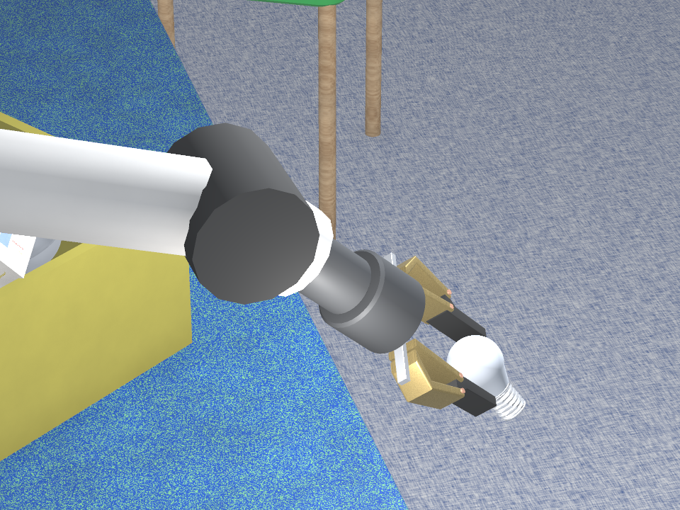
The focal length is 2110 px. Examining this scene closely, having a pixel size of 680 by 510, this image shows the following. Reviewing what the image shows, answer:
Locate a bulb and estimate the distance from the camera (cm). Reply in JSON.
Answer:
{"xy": [486, 372], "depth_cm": 175.9}

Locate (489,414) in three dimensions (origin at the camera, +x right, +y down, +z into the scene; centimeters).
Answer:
(21.8, 23.3, 309.4)

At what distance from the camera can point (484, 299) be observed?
335.6 centimetres

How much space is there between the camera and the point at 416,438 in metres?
3.04

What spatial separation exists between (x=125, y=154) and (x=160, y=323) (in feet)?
1.82

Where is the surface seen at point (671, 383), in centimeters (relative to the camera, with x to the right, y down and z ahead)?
(49.6, 19.2, 316.0)

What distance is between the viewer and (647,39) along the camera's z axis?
415.3cm

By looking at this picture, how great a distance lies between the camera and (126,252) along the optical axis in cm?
198.9

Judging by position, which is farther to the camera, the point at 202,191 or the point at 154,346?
the point at 154,346

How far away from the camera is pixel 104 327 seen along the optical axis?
200.2 cm

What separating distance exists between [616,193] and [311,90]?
2.144ft

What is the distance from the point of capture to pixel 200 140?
1586mm

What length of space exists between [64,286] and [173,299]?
16.2cm

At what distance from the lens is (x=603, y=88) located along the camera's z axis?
3976 millimetres

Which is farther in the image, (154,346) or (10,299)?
(154,346)

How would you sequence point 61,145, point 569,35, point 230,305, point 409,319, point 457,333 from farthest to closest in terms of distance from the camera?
1. point 569,35
2. point 230,305
3. point 457,333
4. point 409,319
5. point 61,145

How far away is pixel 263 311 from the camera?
7.111 feet

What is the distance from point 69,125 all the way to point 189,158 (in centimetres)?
97.5
